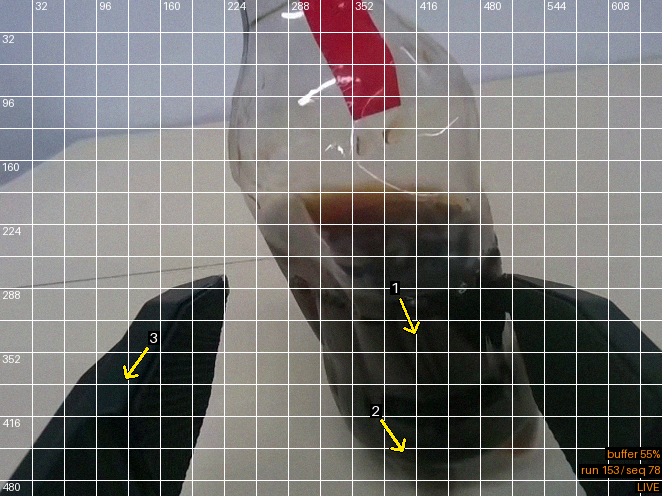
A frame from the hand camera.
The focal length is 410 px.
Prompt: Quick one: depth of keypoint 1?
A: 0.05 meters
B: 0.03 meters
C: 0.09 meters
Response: C

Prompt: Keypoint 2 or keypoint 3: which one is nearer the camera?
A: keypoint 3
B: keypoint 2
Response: A

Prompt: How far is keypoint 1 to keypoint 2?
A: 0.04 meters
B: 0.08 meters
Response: A

